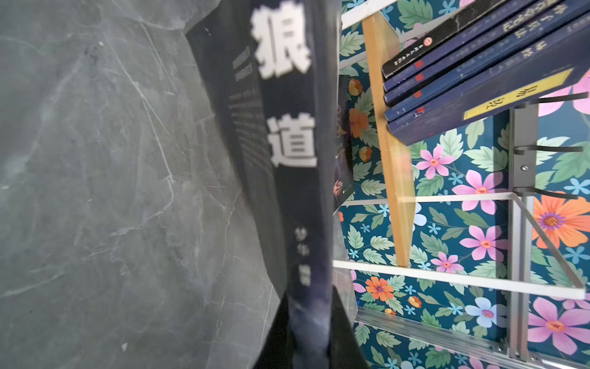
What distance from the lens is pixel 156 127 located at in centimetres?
22.0

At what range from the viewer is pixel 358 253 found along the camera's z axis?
0.660m

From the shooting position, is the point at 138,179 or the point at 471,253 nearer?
the point at 138,179

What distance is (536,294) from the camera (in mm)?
467

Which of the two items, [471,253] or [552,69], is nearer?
[552,69]

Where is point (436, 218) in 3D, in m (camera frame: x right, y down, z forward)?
(0.321, 0.095, 0.522)

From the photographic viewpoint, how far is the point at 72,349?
16.2cm

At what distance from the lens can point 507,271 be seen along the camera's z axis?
0.482 m

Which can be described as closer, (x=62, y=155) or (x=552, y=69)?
(x=62, y=155)

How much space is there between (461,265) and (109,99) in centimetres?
71.8

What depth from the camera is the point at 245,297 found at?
0.996ft

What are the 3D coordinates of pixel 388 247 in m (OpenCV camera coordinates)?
(0.233, 0.188, 0.606)

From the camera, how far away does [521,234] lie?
1.383 feet

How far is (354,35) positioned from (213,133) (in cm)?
39.6

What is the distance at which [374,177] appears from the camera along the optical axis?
560mm

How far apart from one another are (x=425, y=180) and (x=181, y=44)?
53.0cm

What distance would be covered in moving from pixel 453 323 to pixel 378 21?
28.83 inches

